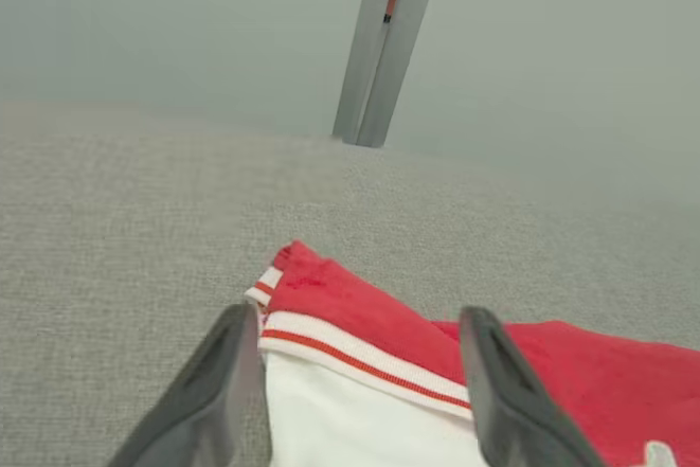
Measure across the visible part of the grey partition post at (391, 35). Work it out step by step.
Actual span ≈ 7.7 cm
Endpoints: (356, 25), (415, 42)
Apparent span = √((415 − 356)² + (42 − 25)²) = 61 px
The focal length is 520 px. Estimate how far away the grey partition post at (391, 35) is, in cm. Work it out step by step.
Depth = focal length × actual span ÷ apparent span = 520 × 7.7 ÷ 61 = 65.6 cm
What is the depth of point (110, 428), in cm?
17.0
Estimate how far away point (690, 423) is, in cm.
22.0
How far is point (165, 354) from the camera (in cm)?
19.6
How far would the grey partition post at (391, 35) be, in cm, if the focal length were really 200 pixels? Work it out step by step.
Depth = focal length × actual span ÷ apparent span = 200 × 7.7 ÷ 61 = 25.2 cm
